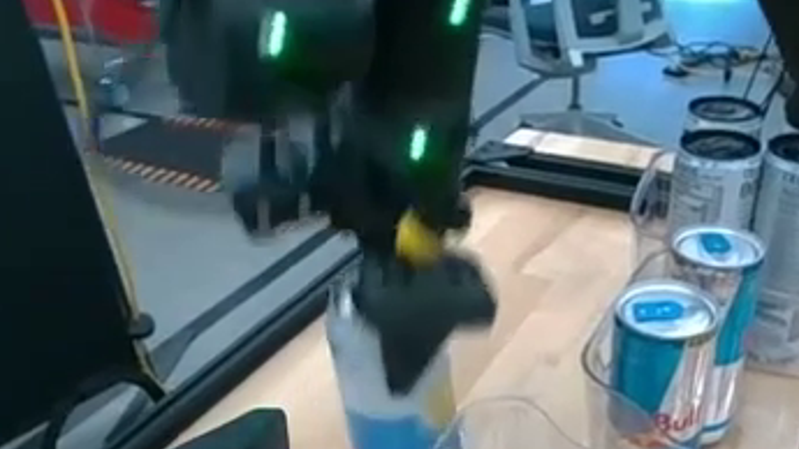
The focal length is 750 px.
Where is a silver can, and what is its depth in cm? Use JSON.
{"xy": [719, 158], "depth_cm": 49.0}
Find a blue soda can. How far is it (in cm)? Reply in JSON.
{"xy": [668, 313], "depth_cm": 37.7}
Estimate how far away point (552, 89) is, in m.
3.876
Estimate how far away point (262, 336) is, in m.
0.590
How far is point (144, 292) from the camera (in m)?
2.498
